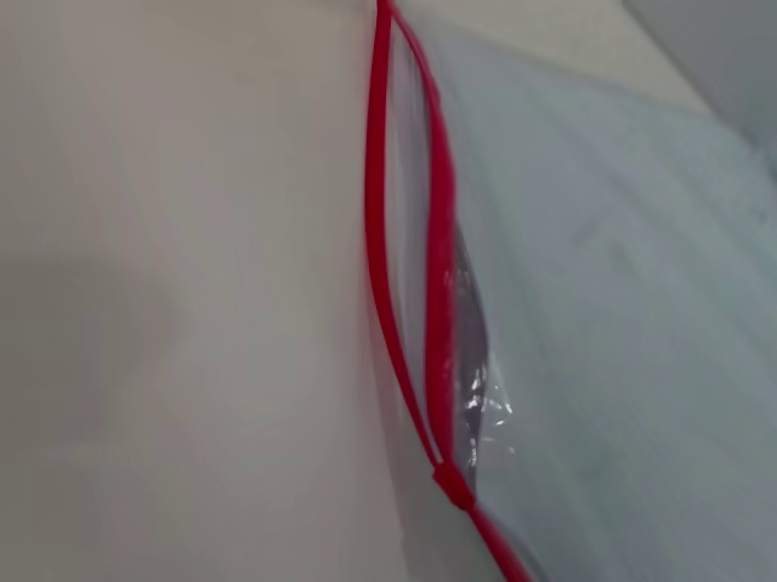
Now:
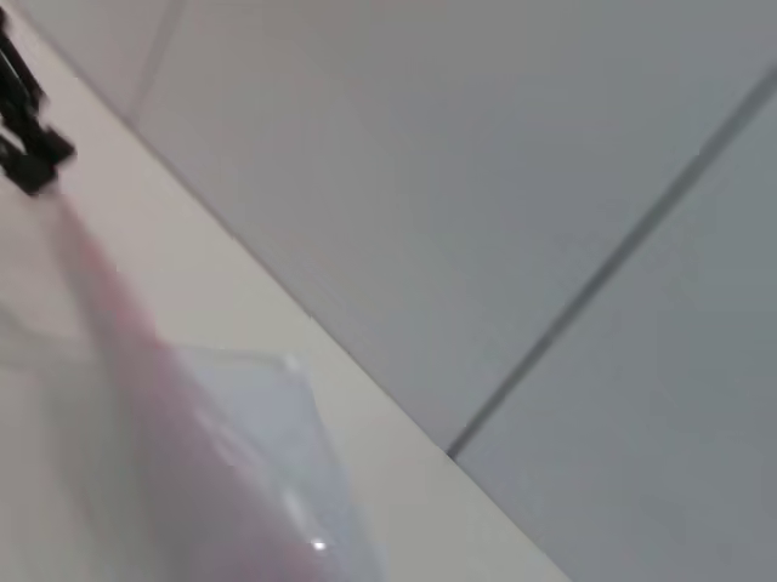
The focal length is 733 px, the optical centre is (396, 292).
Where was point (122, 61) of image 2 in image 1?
out of view
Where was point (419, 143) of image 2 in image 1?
out of view
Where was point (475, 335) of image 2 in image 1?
out of view
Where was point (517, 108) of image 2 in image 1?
out of view
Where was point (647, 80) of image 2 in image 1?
out of view
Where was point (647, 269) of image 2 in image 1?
out of view
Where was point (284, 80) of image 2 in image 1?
out of view
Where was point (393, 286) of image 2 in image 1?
out of view
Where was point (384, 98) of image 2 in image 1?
out of view
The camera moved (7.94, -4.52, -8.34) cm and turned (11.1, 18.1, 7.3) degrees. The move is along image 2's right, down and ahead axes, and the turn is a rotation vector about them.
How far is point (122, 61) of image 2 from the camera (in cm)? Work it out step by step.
Same point in image 1: out of view, so can't triangulate
Depth by eye ≈ 60.4 cm
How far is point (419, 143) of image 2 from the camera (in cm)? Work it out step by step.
Same point in image 1: out of view, so can't triangulate
Depth by eye ≈ 47.5 cm
